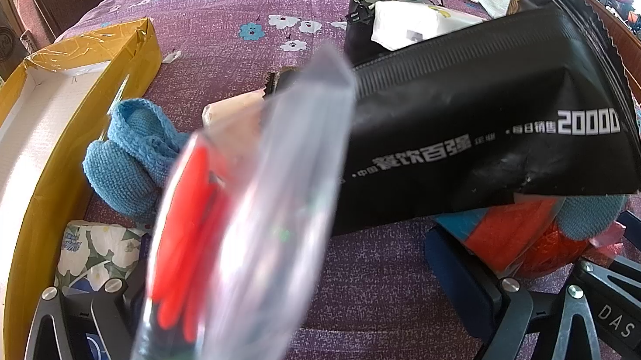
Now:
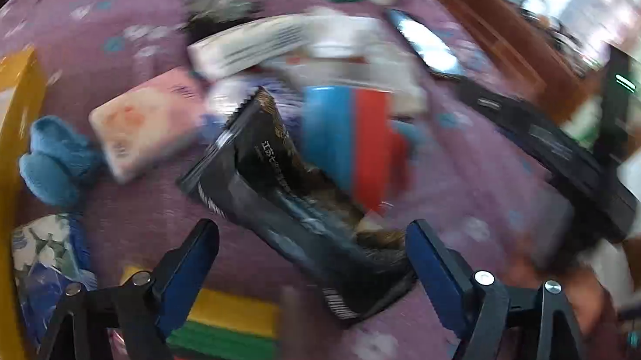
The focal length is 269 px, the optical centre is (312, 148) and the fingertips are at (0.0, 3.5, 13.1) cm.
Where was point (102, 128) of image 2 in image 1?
[217, 130]
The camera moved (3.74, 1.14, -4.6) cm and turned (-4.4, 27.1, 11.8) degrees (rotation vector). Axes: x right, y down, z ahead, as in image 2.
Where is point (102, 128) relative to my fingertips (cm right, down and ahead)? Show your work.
Same point in image 1: (217, 130)
Lens distortion: too large to triangulate
Depth by eye ≈ 12.8 cm
Right of the camera ≈ -12.9 cm
Down from the camera ≈ -1.2 cm
Offset = (right, down, depth) - fingertips = (-12.9, -1.2, 12.8) - (0.0, 3.5, 13.1) = (-12.9, -4.7, -0.3) cm
Would the fingertips close on that exact spot? no
